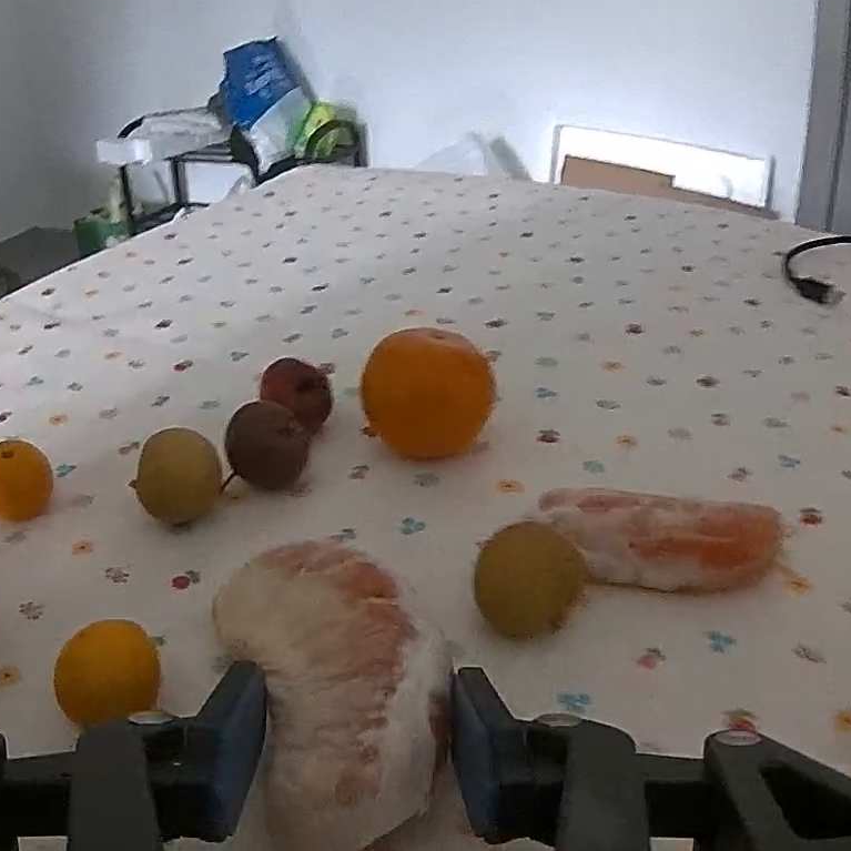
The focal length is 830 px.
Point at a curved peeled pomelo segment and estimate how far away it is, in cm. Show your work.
Position in the image: (637, 539)
Edge pixels: (653, 589), (663, 496)
Size in pixels = √((663 - 653)² + (589 - 496)²) = 94 px
Physical size ≈ 2.3 cm
Distance from the camera = focal length × physical size / size in pixels = 830 × 2.3 / 94 = 20.3 cm
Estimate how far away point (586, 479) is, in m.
0.247
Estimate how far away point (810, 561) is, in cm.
20.8
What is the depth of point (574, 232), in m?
0.424
